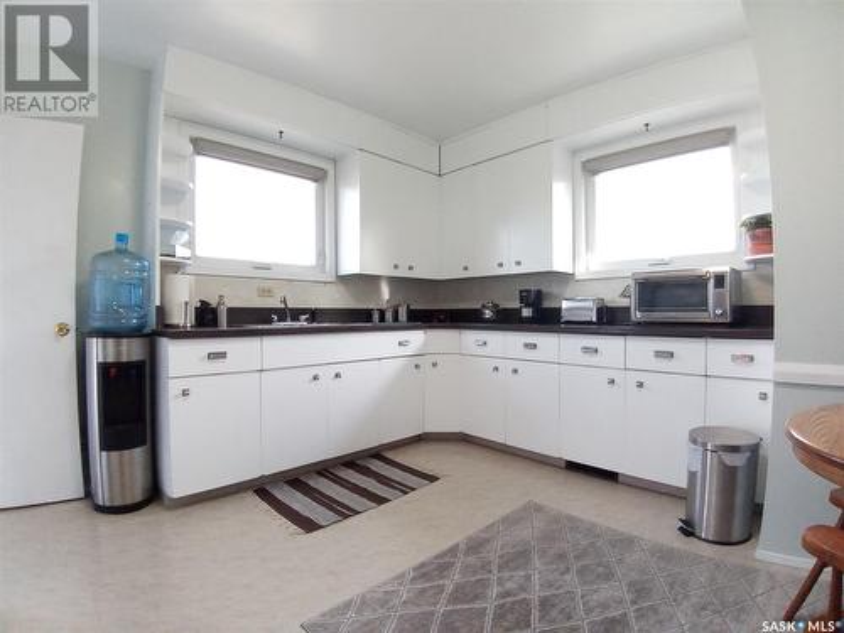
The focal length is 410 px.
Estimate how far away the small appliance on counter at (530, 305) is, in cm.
349.2
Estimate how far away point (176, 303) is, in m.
2.520
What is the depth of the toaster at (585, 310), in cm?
302.3
